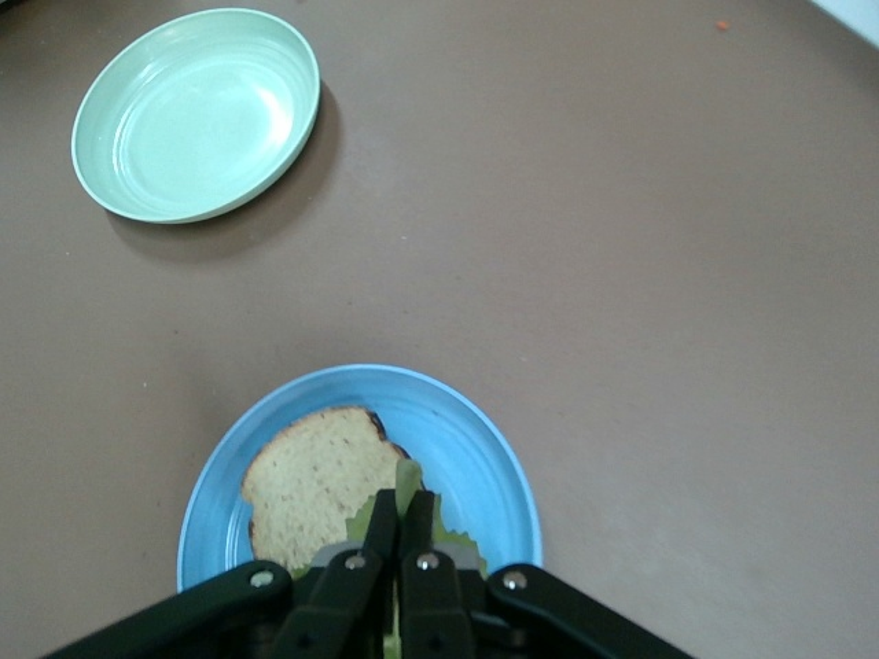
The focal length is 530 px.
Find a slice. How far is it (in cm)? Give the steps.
Location: (309, 481)
Edges: (250, 535), (380, 431)
Span in the image = √((380 - 250)² + (535 - 431)²) = 166 px
Real span ≈ 9.0 cm
Depth = focal length × real span / span in the image = 530 × 9.0 / 166 = 28.7 cm
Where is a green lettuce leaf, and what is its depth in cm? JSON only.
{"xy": [408, 475], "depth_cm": 16.1}
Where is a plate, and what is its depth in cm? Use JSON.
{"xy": [484, 440], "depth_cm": 29.3}
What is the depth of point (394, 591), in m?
0.130
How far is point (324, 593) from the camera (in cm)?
10.7
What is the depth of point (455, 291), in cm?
34.6
